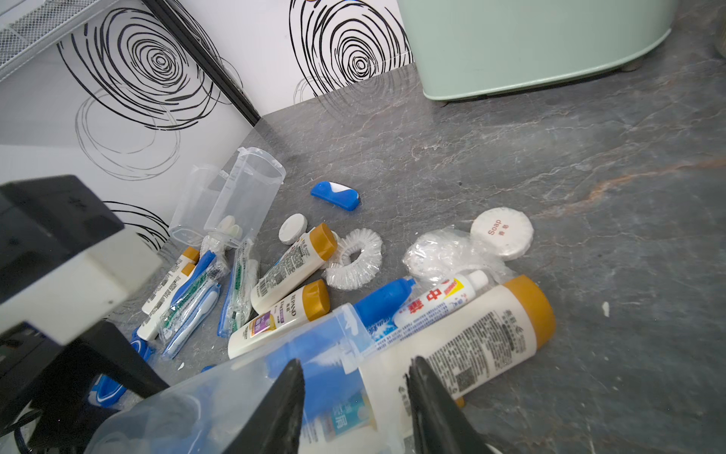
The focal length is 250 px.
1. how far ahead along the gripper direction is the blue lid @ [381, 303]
Approximately 3.3 in.
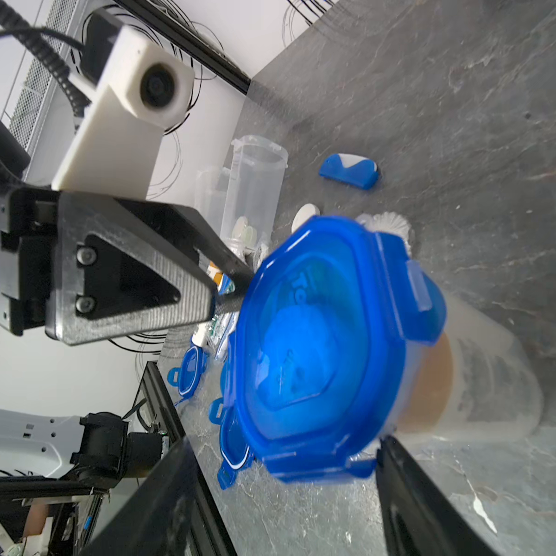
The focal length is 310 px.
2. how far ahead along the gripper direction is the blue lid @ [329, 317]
Approximately 1.0 in.
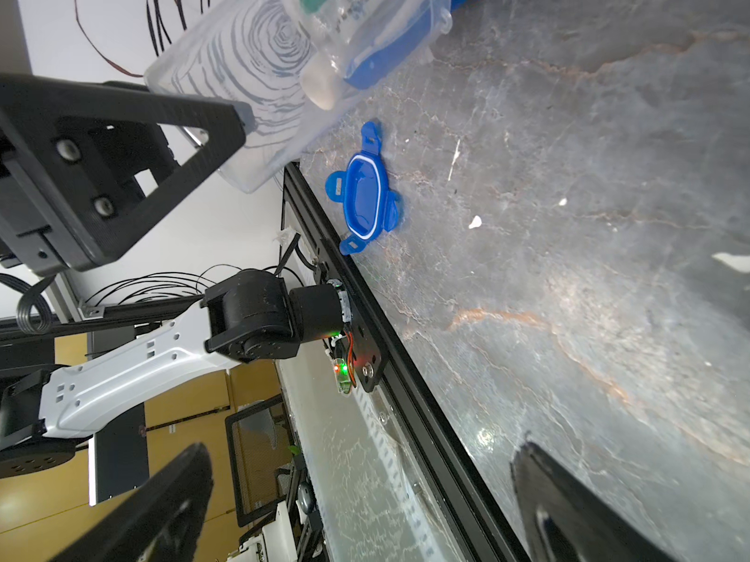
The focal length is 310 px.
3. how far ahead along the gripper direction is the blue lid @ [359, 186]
Approximately 11.1 in.
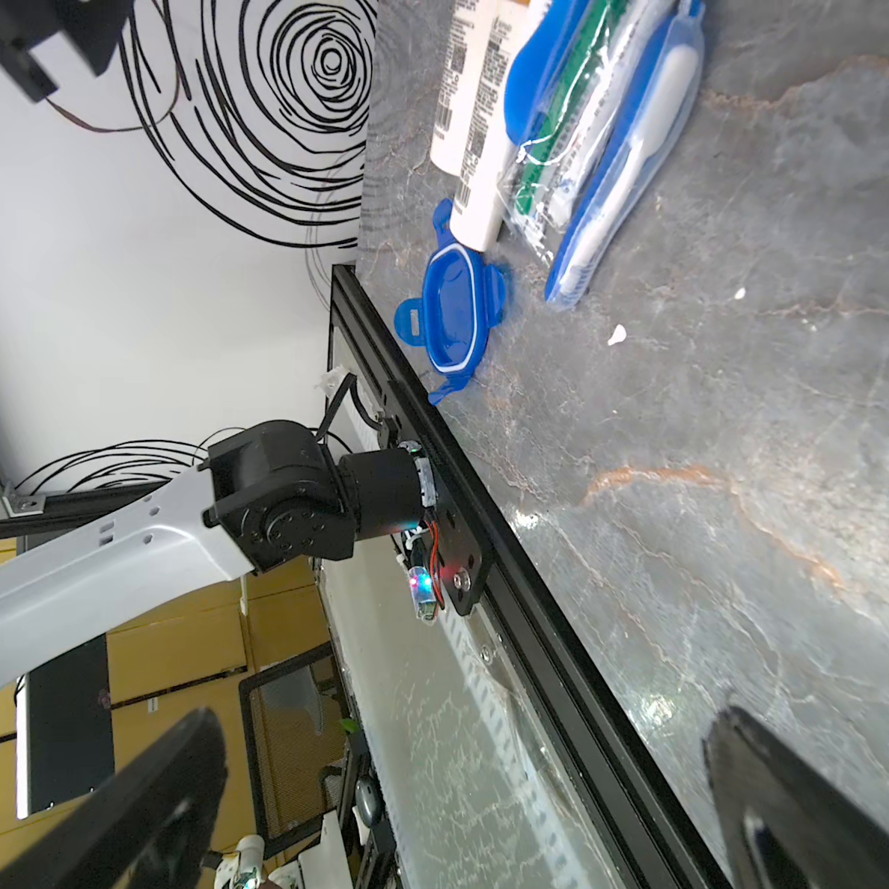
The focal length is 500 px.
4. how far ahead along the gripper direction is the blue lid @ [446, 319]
Approximately 11.5 in.
